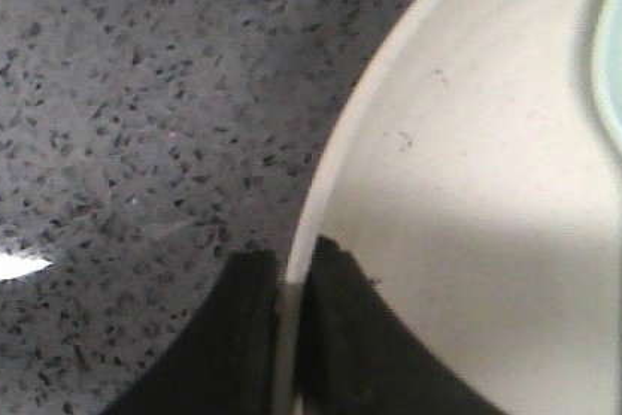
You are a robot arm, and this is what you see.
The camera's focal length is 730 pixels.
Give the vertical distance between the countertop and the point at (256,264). ~4.4cm
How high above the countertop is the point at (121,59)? ~0.0cm
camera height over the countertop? ~15.7cm
